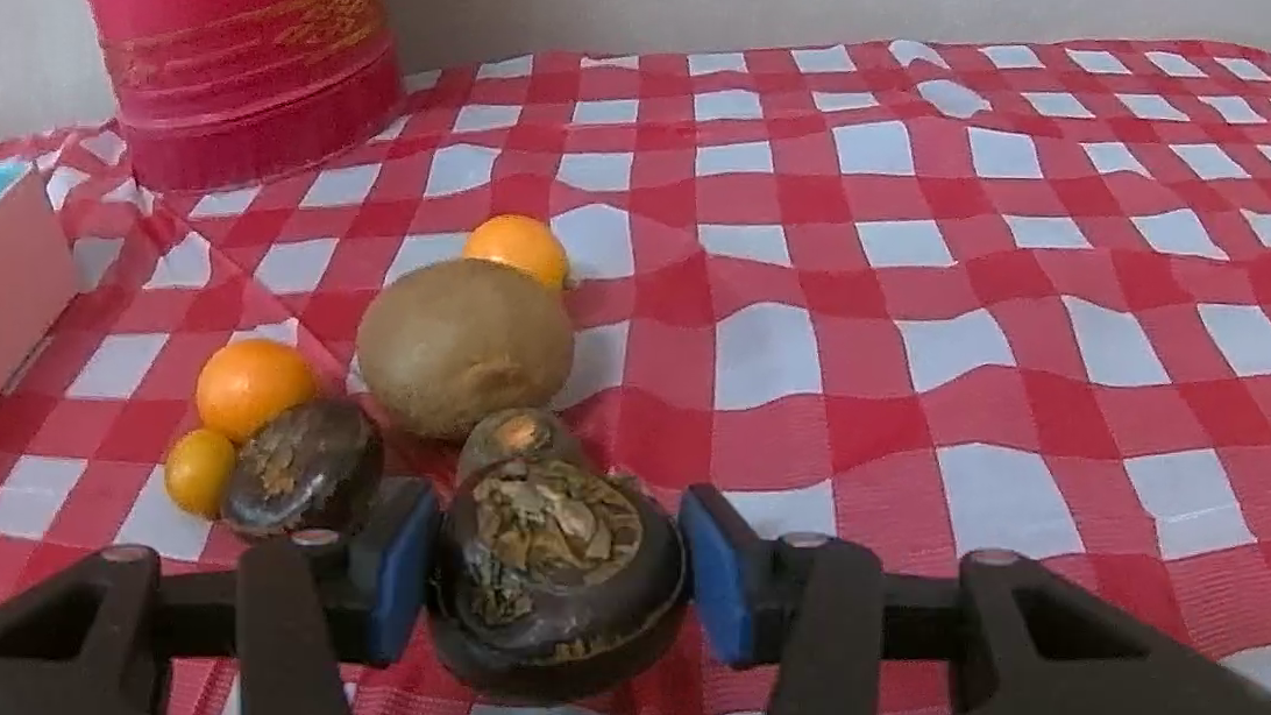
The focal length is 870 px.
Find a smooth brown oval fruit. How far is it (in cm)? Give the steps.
Pixel: (463, 339)
Opposite edges: (367, 384), (562, 302)
Size in the image = √((562 − 367)² + (384 − 302)²) = 212 px
Physical size ≈ 5.4 cm
Distance = focal length × physical size ÷ size in the image = 870 × 5.4 ÷ 212 = 22.2 cm
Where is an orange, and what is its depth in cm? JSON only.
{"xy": [249, 381], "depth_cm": 22.3}
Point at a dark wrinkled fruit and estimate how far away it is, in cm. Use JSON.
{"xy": [314, 460], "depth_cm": 19.6}
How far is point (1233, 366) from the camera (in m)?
0.21
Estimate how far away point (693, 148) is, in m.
0.36
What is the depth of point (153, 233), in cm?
35.9
